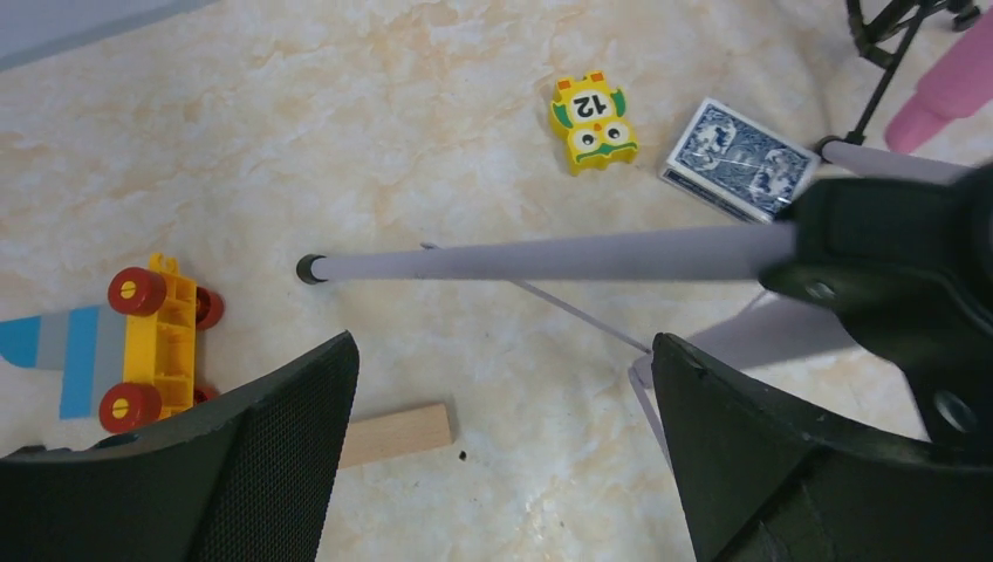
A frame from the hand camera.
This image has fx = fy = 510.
If this photo were rotated 90 degrees counterclockwise, would the yellow owl toy near (588, 120) end up below or above the blue card deck near (742, 169)?
[A] below
[B] above
[A]

Gust hitting the blue card deck near (742, 169) on its outward-facing side: would it move right or left in the photo?
[A] right
[B] left
[B]

